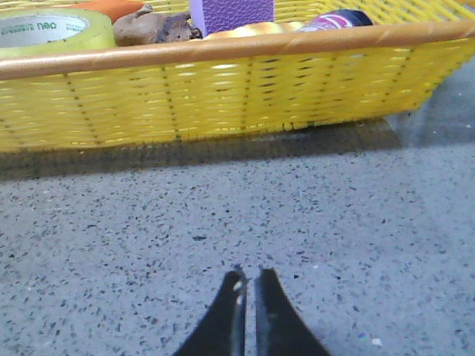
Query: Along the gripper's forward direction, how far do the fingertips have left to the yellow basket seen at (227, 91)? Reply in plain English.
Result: 0.117m more.
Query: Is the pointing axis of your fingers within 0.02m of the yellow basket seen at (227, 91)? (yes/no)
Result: no
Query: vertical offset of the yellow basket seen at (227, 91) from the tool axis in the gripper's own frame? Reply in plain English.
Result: Shift 0.045m up.
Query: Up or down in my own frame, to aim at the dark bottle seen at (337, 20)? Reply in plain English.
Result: It's up.
